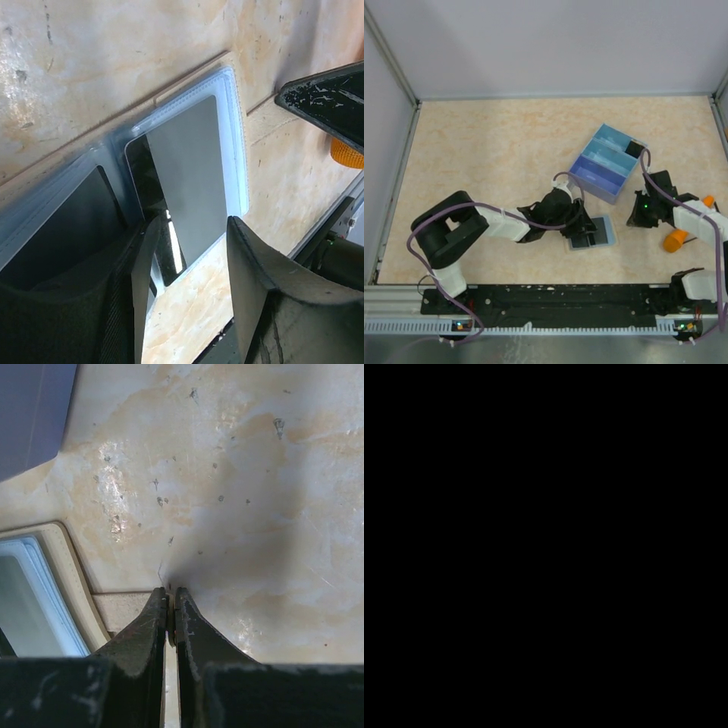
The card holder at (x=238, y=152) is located 7 cm from the end effector's fingertips.
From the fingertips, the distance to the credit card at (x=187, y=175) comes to 3 cm.
